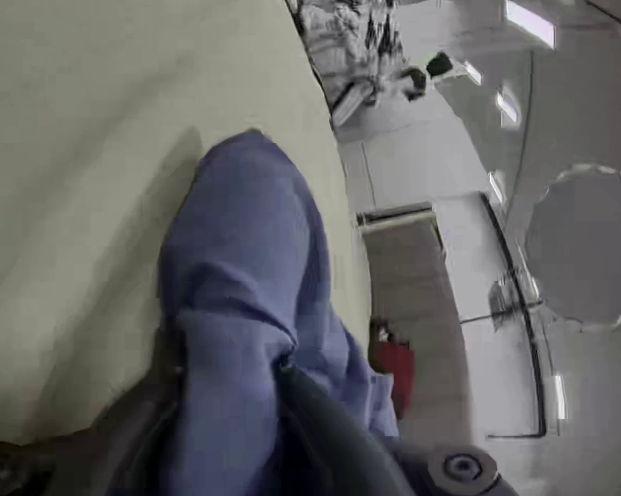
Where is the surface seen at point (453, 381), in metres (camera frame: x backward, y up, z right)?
(-0.930, -0.448, 0.499)

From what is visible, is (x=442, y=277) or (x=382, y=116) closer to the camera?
(x=442, y=277)

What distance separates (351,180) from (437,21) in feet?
13.26

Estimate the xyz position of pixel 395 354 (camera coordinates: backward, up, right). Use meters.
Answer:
(-0.948, -0.340, 0.283)

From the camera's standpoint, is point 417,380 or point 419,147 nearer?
point 417,380

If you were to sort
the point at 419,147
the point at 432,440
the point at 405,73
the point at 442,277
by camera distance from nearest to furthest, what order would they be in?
the point at 432,440
the point at 442,277
the point at 405,73
the point at 419,147

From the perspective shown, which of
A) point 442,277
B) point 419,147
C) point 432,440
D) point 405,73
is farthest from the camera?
point 419,147

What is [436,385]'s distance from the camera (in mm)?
939

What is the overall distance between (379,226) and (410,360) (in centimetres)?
69.2

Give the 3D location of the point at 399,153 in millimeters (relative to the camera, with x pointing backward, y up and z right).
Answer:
(-3182, 977, 1001)

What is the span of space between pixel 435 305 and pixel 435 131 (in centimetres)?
268.3

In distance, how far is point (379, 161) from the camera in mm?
3214

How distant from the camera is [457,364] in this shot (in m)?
0.97

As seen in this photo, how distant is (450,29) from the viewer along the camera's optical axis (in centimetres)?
446.1

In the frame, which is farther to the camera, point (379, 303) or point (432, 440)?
point (379, 303)

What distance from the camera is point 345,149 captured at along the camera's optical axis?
11.230 ft

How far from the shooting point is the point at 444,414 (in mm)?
867

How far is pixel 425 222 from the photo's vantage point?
4.604ft

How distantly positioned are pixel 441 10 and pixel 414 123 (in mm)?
3163

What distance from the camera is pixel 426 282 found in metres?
1.20

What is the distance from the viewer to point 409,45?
4.75 metres

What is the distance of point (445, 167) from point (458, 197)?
373 millimetres

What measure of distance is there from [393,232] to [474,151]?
7.315 feet
